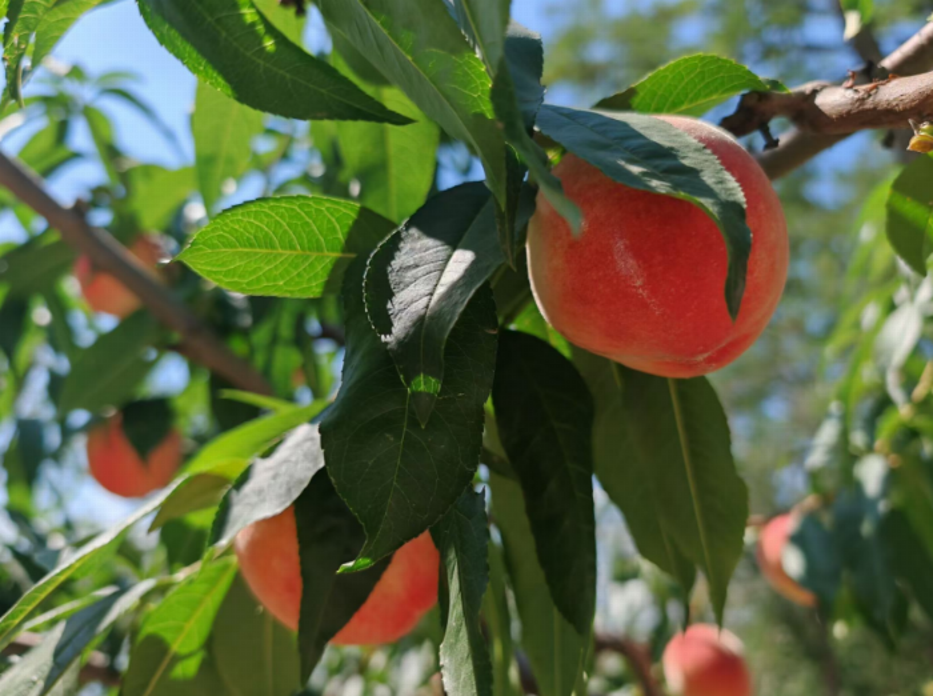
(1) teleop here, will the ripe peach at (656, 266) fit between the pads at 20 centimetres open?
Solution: Yep.
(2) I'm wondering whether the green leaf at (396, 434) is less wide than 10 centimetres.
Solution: Yep.
